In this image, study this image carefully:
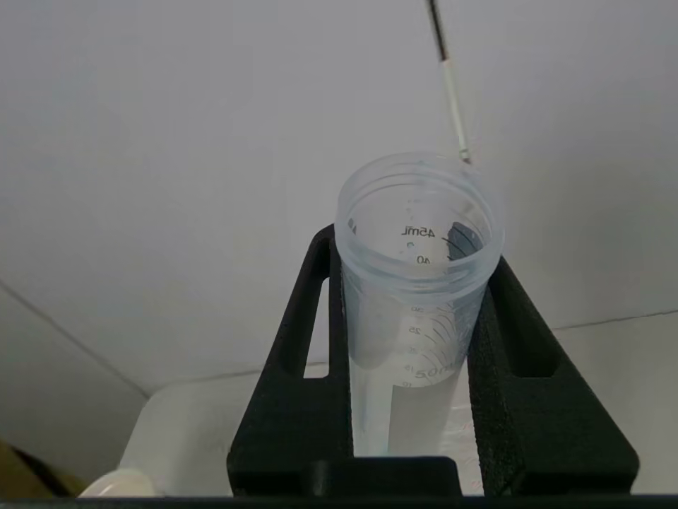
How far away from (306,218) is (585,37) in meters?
0.20

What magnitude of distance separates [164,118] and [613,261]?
32.3cm

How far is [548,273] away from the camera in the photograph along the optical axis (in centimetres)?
34.0

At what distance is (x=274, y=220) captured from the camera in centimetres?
33.1

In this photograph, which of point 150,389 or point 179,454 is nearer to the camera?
point 179,454

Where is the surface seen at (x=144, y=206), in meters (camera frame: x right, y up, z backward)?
(-0.139, 0.034, -0.334)

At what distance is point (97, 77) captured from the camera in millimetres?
265

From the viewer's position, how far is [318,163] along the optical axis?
29.0cm

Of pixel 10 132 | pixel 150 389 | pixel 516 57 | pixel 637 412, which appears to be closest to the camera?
pixel 516 57

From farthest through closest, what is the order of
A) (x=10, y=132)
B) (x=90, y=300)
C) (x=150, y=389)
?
(x=150, y=389)
(x=90, y=300)
(x=10, y=132)

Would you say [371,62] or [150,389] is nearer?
[371,62]

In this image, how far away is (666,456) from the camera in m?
0.31

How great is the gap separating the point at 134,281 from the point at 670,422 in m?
0.44

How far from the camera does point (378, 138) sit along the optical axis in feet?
0.90

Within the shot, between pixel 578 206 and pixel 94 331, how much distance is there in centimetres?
45.8

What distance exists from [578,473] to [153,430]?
530mm

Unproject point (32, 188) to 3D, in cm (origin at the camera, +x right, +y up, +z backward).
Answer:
(-21.7, 4.7, -33.3)

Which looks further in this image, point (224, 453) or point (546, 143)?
point (224, 453)

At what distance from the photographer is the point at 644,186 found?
27.7cm

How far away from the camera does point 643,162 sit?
0.872ft

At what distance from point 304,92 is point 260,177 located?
69mm

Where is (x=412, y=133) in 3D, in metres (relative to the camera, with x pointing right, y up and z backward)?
(0.044, 0.072, -0.268)

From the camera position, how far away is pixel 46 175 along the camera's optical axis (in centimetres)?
32.3
